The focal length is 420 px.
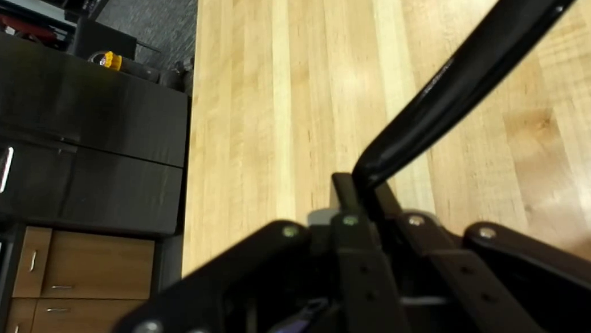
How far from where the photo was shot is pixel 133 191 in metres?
2.42

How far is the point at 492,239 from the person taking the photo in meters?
0.12

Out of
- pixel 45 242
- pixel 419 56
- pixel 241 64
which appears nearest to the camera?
pixel 419 56

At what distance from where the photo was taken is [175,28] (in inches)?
131.99

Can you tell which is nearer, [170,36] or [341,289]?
[341,289]

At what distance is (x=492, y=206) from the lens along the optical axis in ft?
0.82

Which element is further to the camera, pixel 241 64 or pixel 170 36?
pixel 170 36

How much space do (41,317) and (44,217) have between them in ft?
1.68

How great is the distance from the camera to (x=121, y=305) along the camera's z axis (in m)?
2.39

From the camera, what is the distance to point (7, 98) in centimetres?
205.4

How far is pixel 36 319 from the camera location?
2.09m

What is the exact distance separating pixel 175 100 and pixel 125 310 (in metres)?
1.34

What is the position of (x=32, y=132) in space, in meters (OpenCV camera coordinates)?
(-1.341, -0.176, 2.096)

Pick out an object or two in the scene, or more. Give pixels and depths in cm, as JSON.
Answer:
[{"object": "black utensil", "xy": [454, 84], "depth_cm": 11.2}]

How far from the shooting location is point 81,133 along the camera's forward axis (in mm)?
2277

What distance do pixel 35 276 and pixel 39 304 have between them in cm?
14.8

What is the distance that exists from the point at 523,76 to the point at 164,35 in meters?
3.64

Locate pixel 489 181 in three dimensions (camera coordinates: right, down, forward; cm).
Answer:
(11.7, 0.9, 25.5)
